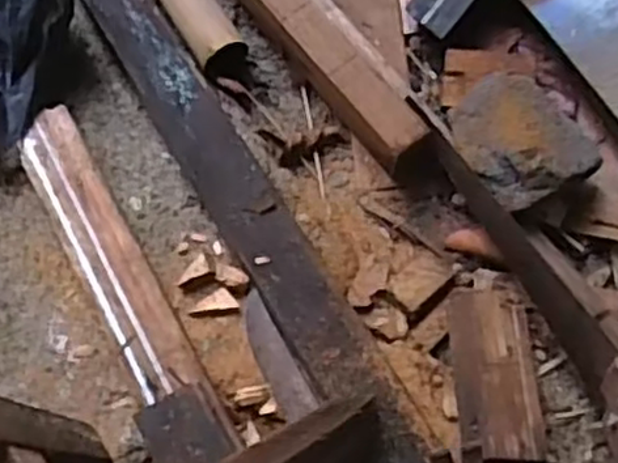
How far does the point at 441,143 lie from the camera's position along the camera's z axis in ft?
2.56

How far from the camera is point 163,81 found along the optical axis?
80.2cm

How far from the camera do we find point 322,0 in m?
0.83

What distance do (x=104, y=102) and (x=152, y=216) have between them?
0.427 ft

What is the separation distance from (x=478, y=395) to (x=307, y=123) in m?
0.30

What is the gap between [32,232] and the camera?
0.81 m

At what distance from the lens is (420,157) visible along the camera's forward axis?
2.669ft

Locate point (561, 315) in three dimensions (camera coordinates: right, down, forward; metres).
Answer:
(0.202, 0.067, 0.722)

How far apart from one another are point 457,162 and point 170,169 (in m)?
0.27

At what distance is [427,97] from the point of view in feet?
2.71

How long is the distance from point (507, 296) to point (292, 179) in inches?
8.65

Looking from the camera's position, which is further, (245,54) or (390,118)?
(245,54)

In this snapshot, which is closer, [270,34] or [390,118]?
[390,118]

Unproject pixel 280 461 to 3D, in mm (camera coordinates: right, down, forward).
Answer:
(-16, 123, 474)

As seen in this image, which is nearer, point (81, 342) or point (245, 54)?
point (81, 342)

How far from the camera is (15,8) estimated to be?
760 millimetres

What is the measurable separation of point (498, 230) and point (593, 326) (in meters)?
0.11

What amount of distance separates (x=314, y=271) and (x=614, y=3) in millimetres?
360

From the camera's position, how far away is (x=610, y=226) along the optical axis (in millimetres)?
773

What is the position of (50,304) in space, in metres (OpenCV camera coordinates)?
(-0.238, 0.066, 0.786)

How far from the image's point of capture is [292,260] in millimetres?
747
